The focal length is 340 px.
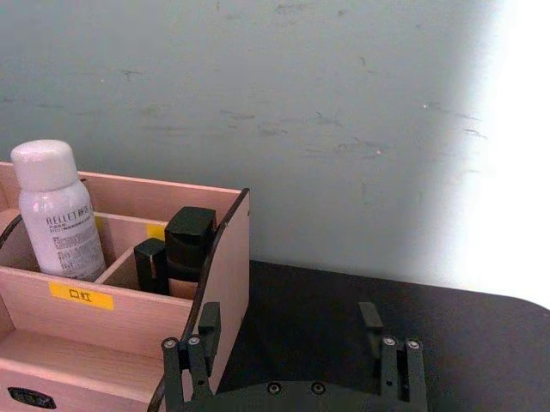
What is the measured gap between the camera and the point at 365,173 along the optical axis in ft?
1.234

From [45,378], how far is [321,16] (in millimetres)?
349

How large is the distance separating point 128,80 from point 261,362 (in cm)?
32.8

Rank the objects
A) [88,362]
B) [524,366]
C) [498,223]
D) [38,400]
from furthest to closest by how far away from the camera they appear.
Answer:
[498,223] > [524,366] > [88,362] > [38,400]

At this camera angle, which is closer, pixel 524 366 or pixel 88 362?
pixel 88 362

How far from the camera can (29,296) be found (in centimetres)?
24.8

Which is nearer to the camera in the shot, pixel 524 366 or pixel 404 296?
pixel 524 366

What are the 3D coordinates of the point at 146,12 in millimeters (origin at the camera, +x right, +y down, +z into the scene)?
(-128, -197, 341)

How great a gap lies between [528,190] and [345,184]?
190 millimetres

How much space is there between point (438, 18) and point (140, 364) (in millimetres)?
380

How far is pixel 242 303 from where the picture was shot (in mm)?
335

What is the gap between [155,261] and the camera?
9.46 inches

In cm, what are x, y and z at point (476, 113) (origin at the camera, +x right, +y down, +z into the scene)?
(20.0, -9.1, 33.0)

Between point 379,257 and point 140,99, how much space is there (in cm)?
34.0

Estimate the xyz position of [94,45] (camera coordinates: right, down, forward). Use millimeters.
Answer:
(-195, -176, 366)

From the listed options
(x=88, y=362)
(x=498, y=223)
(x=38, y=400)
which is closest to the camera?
(x=38, y=400)

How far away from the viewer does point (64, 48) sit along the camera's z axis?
1.224ft

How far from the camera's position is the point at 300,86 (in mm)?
347

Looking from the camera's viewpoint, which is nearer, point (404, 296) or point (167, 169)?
point (404, 296)

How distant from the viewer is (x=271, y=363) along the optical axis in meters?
0.300

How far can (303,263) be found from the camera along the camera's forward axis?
17.50 inches

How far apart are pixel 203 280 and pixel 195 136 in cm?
22.1

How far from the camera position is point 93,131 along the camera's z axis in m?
0.414
